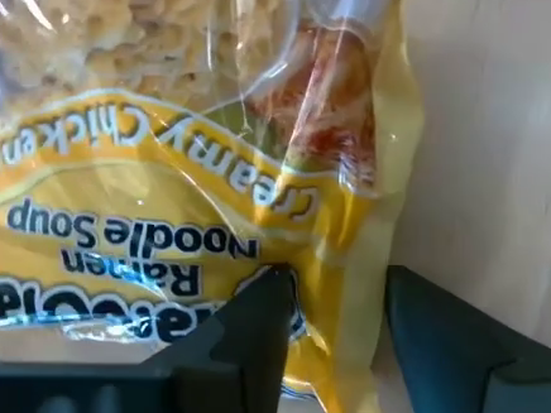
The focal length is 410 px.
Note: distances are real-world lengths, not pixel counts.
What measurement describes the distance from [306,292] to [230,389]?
0.167ft

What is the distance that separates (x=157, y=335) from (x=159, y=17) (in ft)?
0.246

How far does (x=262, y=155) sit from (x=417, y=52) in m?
0.053

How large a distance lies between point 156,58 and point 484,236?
0.293 feet

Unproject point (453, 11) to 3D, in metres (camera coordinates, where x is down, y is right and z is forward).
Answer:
(-0.052, 0.047, 0.105)

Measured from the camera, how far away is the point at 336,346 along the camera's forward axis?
9.8cm

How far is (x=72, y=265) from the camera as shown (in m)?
0.102

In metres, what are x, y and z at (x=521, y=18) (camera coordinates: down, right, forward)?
(-0.048, 0.062, 0.099)

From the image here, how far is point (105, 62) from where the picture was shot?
0.328 feet

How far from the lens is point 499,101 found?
9.9 centimetres

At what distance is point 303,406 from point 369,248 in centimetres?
4.8

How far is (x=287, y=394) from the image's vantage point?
0.107m

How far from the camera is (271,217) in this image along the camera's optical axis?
0.307ft

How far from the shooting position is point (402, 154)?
0.308ft

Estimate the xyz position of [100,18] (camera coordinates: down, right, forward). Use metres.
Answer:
(-0.044, -0.041, 0.100)

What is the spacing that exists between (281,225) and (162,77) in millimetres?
44

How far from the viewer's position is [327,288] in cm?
9.5

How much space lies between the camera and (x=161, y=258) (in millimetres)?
98
